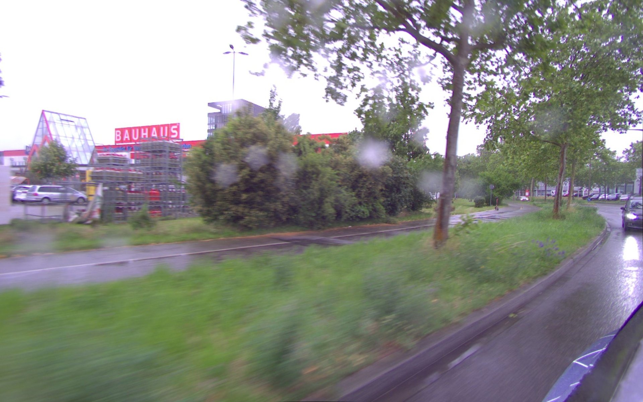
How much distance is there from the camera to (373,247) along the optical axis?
24.8ft

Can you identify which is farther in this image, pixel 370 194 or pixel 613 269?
pixel 370 194

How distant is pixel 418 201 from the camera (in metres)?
21.5

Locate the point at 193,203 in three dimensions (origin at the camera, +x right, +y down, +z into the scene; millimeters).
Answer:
(-4316, 227, 11583)

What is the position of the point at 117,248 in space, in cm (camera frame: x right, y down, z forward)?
(-497, 122, 825)

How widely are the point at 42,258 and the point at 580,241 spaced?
13.9 m

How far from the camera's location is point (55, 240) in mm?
8152

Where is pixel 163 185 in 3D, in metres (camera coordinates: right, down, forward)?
(-8.50, -0.64, 18.37)

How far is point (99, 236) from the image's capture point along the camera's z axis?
29.3 feet

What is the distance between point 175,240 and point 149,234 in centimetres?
114

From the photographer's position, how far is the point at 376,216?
16.7 metres

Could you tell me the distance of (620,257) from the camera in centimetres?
854

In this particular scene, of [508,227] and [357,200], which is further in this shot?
[357,200]

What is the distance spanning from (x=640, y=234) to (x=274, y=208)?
1517 cm

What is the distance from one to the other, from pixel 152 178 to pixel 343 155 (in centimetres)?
1099

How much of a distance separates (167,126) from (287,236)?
54856mm

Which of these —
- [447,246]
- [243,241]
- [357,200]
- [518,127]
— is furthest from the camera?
[518,127]

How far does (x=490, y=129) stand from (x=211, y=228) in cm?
1775

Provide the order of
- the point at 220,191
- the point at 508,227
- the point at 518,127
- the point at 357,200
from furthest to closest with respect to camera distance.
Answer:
the point at 518,127, the point at 357,200, the point at 508,227, the point at 220,191

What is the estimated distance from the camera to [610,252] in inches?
365

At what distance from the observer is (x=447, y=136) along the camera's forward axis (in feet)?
23.5

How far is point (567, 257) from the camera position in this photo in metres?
7.61

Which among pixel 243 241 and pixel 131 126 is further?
pixel 131 126
